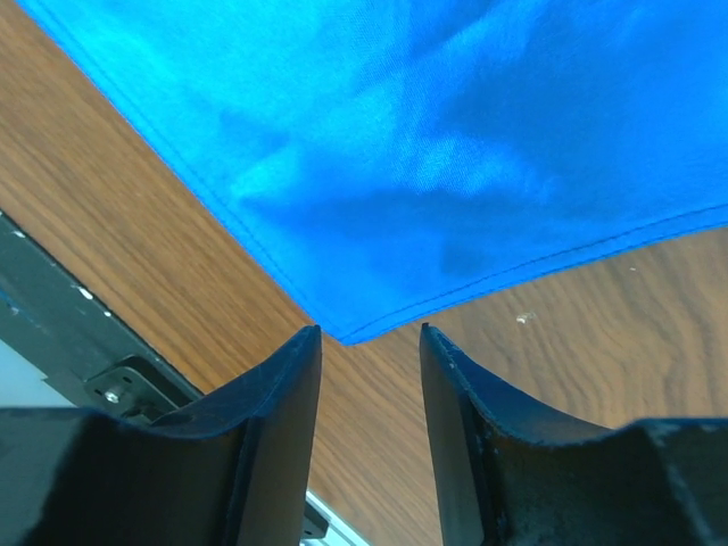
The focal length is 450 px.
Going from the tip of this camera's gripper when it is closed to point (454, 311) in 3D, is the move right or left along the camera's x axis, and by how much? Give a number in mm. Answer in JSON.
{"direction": "right", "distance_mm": 34}

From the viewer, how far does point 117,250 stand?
22.0cm

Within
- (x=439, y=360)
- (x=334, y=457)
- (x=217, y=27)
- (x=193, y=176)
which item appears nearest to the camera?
(x=439, y=360)

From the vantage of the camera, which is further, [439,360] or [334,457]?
[334,457]

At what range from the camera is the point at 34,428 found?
33mm

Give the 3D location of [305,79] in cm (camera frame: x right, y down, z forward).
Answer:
(-2.1, -6.3, 14.0)

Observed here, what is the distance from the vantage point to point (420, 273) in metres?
0.17

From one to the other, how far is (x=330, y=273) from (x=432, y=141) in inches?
2.80

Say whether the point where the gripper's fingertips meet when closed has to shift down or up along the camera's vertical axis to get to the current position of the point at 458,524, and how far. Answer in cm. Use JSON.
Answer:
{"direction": "down", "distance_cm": 3.0}

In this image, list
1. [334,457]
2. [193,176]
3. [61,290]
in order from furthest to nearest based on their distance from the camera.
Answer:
1. [334,457]
2. [61,290]
3. [193,176]

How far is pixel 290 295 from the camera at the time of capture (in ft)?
0.65

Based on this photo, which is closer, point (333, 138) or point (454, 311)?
point (333, 138)

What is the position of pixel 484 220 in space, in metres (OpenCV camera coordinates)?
(0.038, -0.021, 0.153)

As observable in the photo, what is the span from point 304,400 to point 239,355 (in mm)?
143

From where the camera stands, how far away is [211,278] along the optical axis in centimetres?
21.2

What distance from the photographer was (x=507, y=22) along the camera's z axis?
0.382 feet

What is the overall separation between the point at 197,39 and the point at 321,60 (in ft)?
0.14

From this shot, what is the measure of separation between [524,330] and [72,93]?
7.83 inches

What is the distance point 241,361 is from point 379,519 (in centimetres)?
16.8

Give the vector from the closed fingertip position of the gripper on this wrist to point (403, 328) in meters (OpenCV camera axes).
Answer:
(0.015, 0.003, 0.048)

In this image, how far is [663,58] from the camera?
11.2 centimetres

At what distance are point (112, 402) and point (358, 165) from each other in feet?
0.81

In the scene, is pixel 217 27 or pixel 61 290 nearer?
pixel 217 27

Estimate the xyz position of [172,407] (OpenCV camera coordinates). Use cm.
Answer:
(-12.5, 8.0, 27.7)

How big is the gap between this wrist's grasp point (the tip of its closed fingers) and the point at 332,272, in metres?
0.04

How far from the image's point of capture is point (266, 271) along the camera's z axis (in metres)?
0.19

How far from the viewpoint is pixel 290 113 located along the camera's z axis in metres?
0.15
